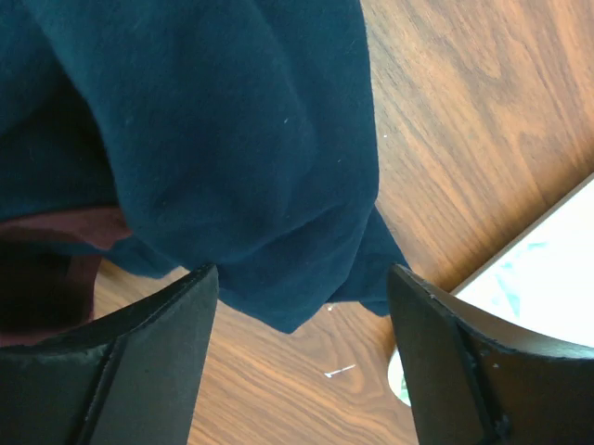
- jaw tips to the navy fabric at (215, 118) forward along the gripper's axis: 4.9 cm
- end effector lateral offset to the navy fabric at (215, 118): left by 3.5 cm
